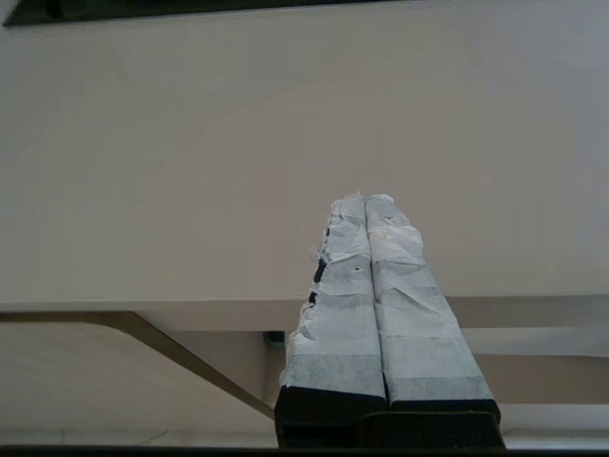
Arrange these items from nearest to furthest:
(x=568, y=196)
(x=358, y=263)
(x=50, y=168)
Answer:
(x=358, y=263)
(x=568, y=196)
(x=50, y=168)

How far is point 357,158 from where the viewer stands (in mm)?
284

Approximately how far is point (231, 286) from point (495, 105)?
0.745 feet

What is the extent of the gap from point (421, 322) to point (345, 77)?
27.9 centimetres

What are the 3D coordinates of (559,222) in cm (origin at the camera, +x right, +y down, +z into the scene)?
(15.5, -0.4, 24.0)

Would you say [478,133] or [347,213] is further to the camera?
[478,133]

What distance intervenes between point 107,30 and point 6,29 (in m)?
0.105

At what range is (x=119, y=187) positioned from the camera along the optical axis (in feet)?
0.968

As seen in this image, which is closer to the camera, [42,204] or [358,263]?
[358,263]

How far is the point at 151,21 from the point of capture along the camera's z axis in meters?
0.400

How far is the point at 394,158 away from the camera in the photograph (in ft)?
0.920

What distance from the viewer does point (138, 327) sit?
26.5 cm

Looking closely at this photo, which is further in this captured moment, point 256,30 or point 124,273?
point 256,30

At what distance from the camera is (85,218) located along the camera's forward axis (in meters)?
0.283

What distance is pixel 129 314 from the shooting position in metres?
0.257

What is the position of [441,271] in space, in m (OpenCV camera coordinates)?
(0.079, 0.025, 0.233)

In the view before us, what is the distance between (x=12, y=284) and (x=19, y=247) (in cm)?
2.6

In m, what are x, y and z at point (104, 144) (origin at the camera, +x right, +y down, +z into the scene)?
(-0.149, -0.063, 0.319)

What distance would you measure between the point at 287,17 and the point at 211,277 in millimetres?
261

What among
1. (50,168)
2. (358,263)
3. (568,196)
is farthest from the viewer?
(50,168)

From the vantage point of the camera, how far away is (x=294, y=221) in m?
0.262

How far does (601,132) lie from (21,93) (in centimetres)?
45.3

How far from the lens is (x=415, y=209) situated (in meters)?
0.257
